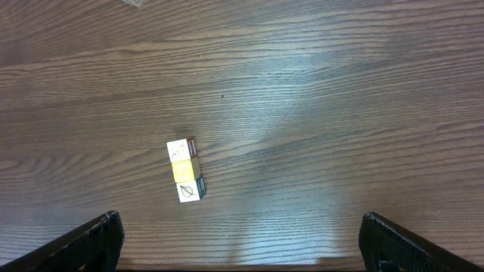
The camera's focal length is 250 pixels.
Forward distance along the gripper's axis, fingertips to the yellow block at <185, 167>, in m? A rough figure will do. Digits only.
0.23
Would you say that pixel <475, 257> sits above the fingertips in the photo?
no
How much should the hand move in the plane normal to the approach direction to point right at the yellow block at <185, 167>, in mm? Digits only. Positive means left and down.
+78, +115
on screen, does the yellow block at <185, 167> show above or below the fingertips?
above
